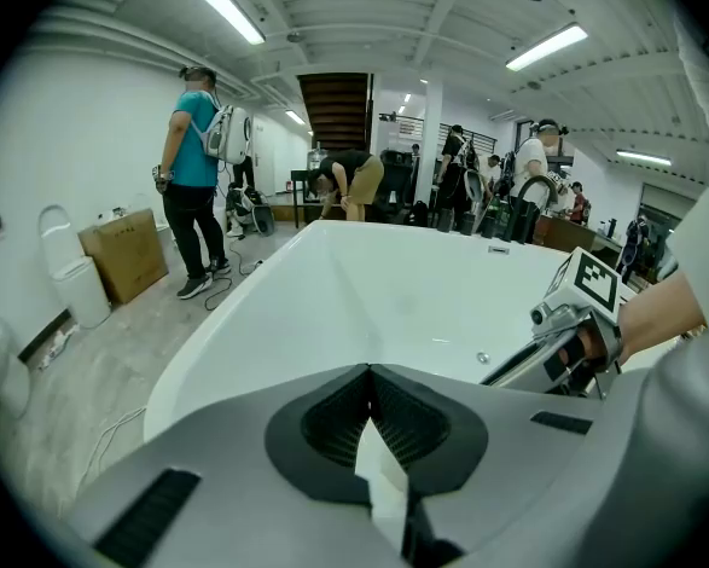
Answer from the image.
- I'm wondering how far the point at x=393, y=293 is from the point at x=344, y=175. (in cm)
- approx. 136 cm
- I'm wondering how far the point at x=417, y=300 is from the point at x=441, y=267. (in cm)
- approx. 16 cm
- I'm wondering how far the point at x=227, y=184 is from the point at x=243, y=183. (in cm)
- approx. 29 cm
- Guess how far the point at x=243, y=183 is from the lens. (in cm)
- approx. 212 cm
